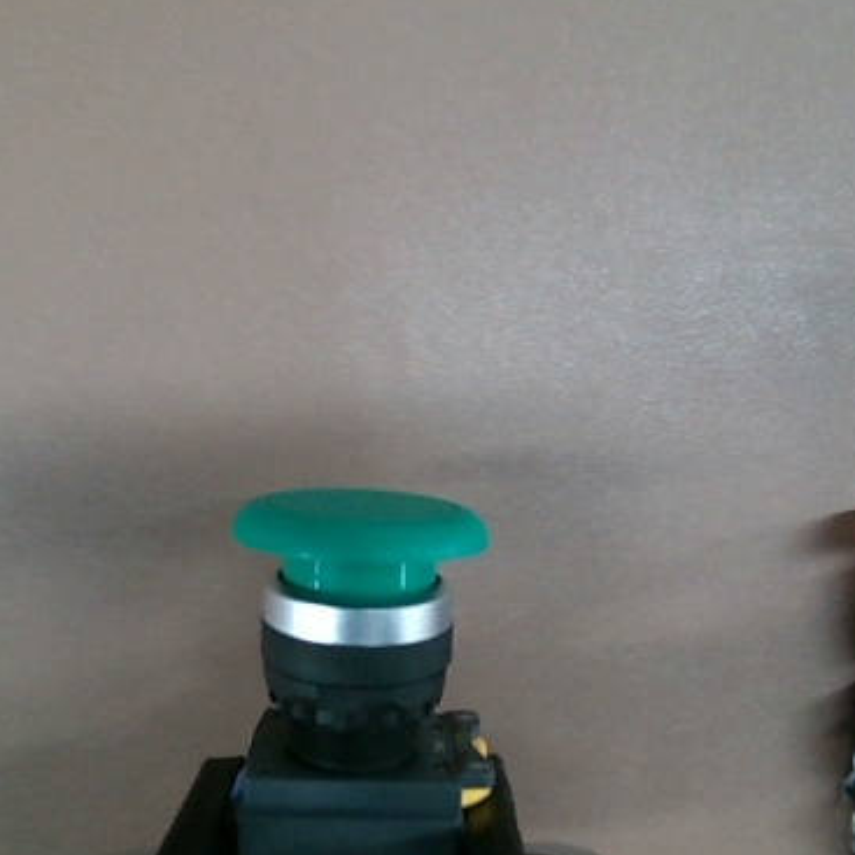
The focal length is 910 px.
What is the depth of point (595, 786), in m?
0.188
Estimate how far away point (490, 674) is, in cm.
18.5
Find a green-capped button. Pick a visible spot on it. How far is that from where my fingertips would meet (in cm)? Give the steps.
Where the fingertips would meet: at (351, 805), depth ≈ 16.4 cm
Green-capped button: at (350, 543), depth ≈ 12.2 cm
Forward = object depth - fingertip depth = 12.2 - 16.4 = -4.2 cm
Right of the fingertips ≈ 0.3 cm
Down from the fingertips ≈ -5.1 cm
Total distance = √(forward² + right² + down²) = √((-4.2)² + 0.3² + (-5.1)²) = 6.6 cm
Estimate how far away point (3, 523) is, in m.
0.181
